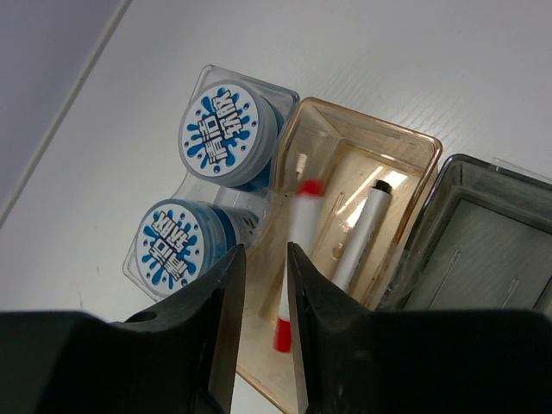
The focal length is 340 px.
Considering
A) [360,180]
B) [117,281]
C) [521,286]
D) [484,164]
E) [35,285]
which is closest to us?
[484,164]

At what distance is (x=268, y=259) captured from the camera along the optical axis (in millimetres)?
242

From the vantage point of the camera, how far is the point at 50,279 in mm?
397

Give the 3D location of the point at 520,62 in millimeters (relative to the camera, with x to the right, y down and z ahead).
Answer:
(146, -88, 202)

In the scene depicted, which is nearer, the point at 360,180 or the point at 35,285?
the point at 360,180

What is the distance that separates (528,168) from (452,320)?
0.208 metres

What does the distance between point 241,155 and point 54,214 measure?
328 mm

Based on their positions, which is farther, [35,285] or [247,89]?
[35,285]

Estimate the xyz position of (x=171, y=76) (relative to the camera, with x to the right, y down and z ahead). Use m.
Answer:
(-0.107, -0.134, 0.341)

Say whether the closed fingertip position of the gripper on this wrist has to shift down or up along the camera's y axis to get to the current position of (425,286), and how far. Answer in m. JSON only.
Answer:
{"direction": "down", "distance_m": 0.029}

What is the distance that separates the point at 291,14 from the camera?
0.928 ft

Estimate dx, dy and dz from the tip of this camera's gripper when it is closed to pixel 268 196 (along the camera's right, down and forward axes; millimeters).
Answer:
(-1, -28, 67)

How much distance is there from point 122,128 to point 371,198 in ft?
0.921

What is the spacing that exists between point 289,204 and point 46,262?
0.342m

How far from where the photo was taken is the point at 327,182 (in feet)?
0.816

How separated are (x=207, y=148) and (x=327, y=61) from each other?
0.123m

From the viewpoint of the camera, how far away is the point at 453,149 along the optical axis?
0.702 feet

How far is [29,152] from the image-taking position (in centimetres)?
45.4

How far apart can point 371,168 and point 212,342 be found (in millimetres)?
184

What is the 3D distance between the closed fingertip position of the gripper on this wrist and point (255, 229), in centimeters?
7.7

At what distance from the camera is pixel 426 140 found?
6.26 inches

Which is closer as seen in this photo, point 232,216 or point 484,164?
point 484,164

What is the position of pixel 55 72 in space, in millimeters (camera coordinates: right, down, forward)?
(-269, -166, 408)

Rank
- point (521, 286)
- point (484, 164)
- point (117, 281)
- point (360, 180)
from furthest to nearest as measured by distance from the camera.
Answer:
point (117, 281)
point (360, 180)
point (521, 286)
point (484, 164)

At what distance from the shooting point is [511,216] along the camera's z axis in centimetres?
19.4

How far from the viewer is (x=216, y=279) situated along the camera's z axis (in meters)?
0.105

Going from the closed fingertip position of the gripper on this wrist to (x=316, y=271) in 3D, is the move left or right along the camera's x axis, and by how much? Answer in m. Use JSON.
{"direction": "right", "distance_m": 0.018}
